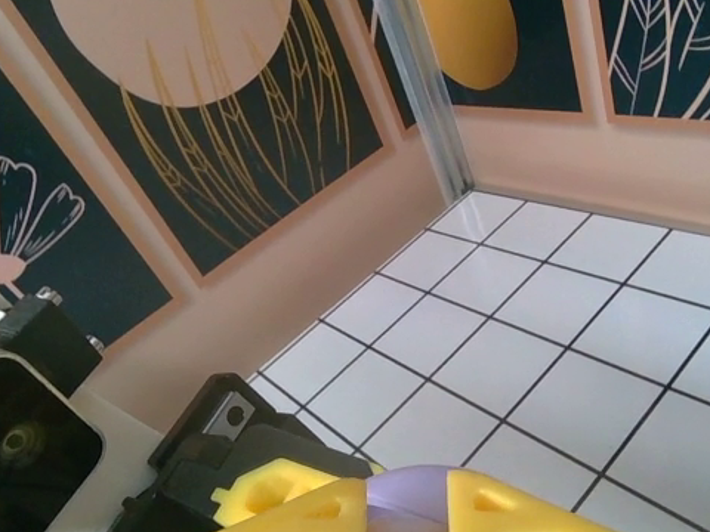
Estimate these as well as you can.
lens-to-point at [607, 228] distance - 26.1 inches.
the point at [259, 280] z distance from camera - 30.0 inches.
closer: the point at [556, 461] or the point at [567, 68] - The point at [556, 461].
